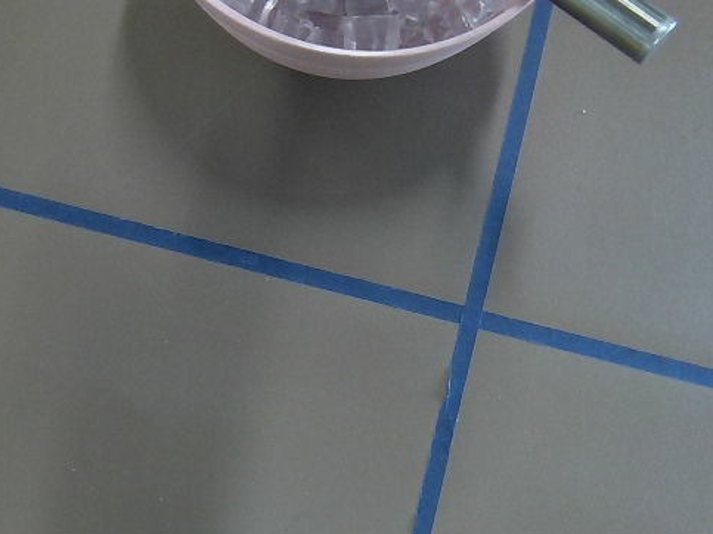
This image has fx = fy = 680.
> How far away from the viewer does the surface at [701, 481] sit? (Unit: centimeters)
37.1cm or so.
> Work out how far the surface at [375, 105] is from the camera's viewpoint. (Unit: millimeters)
It's roughly 371mm from the lens.
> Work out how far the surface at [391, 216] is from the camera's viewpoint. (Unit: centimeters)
36.5cm from the camera.
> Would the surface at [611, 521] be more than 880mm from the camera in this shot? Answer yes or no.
No
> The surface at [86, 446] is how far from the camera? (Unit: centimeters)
Maybe 33.4cm.
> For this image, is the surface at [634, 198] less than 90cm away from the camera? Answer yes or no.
Yes
